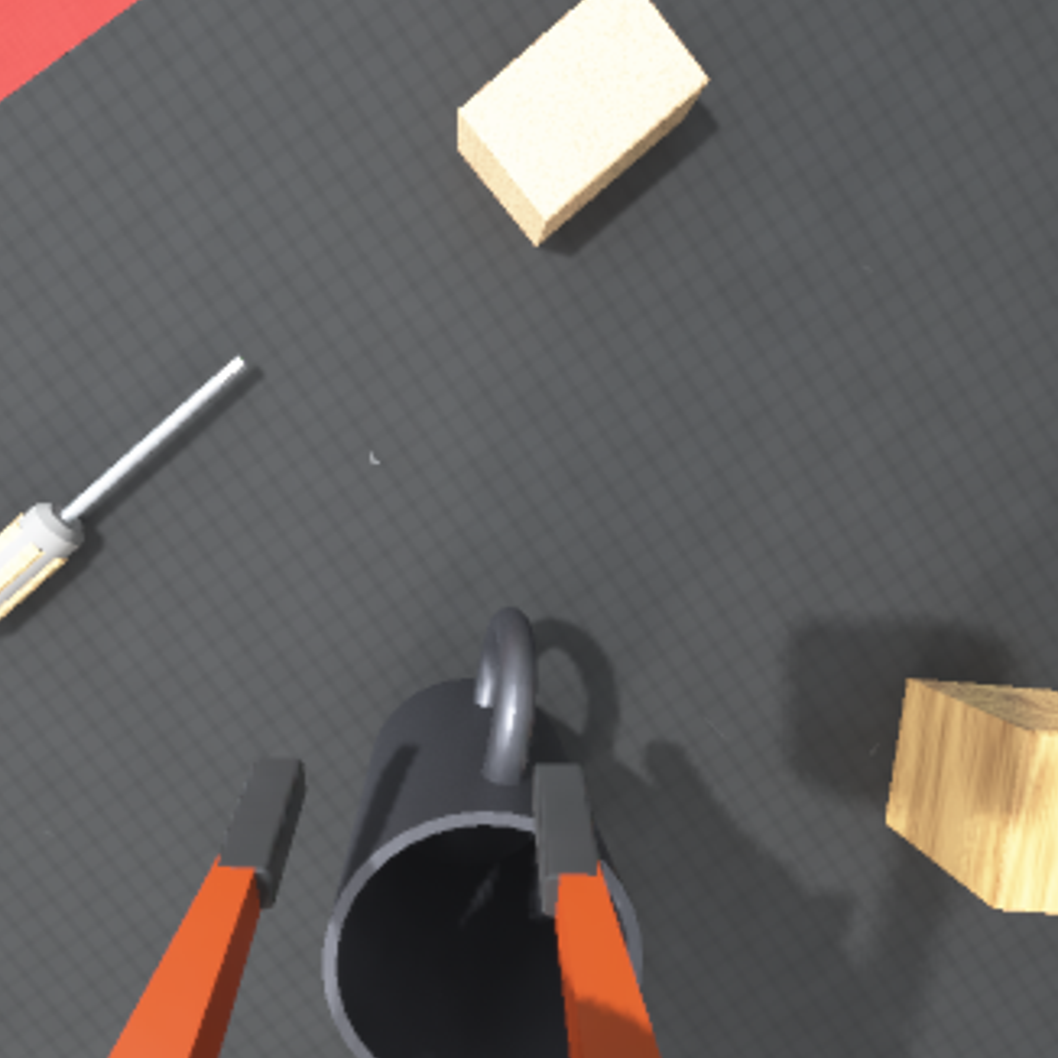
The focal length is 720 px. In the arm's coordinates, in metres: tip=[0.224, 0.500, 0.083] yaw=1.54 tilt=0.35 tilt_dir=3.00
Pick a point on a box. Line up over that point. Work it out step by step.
Box: at (579, 105)
Spot straight below the gripper: (428, 652)
Gap right in the picture: about 0.045 m
Gap up in the picture: about 0.175 m
Picture right, in the arm's axes = (cos(yaw), sin(yaw)) = (cos(1.54), sin(1.54)) = (0.031, 1.000)
Picture up, in the arm's axes = (-sin(yaw), cos(yaw)) = (-1.000, 0.031)
Move = gap right * picture right + gap up * picture up = 0.045 * (0.031, 1.000) + 0.175 * (-1.000, 0.031) = (-0.174, 0.050) m
Goal = tip + move = (0.224, 0.500) + (-0.174, 0.050) = (0.050, 0.550) m
Length of the move = sqrt((-0.174)^2 + 0.050^2) = 0.181 m
Already lined up (within 0.02 m)? 0.181 >= 0.02, so no
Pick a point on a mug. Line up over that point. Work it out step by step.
Mug: at (459, 900)
Spot straight below the gripper: (428, 652)
Gap right in the picture: about 0.011 m
Gap up in the picture: about -0.078 m
Picture right, in the arm's axes = (cos(yaw), sin(yaw)) = (cos(1.54), sin(1.54)) = (0.031, 1.000)
Picture up, in the arm's axes = (-sin(yaw), cos(yaw)) = (-1.000, 0.031)
Move = gap right * picture right + gap up * picture up = 0.011 * (0.031, 1.000) + (-0.078) * (-1.000, 0.031) = (0.078, 0.009) m
Goal = tip + move = (0.224, 0.500) + (0.078, 0.009) = (0.302, 0.509) m
Length of the move = sqrt(0.078^2 + 0.009^2) = 0.079 m
Already lined up (within 0.02 m)? 0.079 >= 0.02, so no
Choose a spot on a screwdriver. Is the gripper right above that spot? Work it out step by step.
Screwdriver: at (47, 537)
Spot straight below the gripper: (428, 652)
Gap right in the picture: about -0.123 m
Gap up in the picture: about 0.042 m
Picture right, in the arm's axes = (cos(yaw), sin(yaw)) = (cos(1.54), sin(1.54)) = (0.031, 1.000)
Picture up, in the arm's axes = (-sin(yaw), cos(yaw)) = (-1.000, 0.031)
Move = gap right * picture right + gap up * picture up = -0.123 * (0.031, 1.000) + 0.042 * (-1.000, 0.031) = (-0.046, -0.122) m
Goal = tip + move = (0.224, 0.500) + (-0.046, -0.122) = (0.178, 0.378) m
Length of the move = sqrt((-0.046)^2 + (-0.122)^2) = 0.130 m
Lined up (within 0.02 m)? 0.130 >= 0.02, so no
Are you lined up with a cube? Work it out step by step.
Cube: at (1046, 799)
Spot straight below the gripper: (428, 652)
Gap right in the picture: about 0.183 m
Gap up in the picture: about -0.028 m
Picture right, in the arm's axes = (cos(yaw), sin(yaw)) = (cos(1.54), sin(1.54)) = (0.031, 1.000)
Picture up, in the arm's axes = (-sin(yaw), cos(yaw)) = (-1.000, 0.031)
Move = gap right * picture right + gap up * picture up = 0.183 * (0.031, 1.000) + (-0.028) * (-1.000, 0.031) = (0.034, 0.182) m
Goal = tip + move = (0.224, 0.500) + (0.034, 0.182) = (0.258, 0.682) m
Length of the move = sqrt(0.034^2 + 0.182^2) = 0.185 m
Lined up (within 0.02 m)? 0.185 >= 0.02, so no
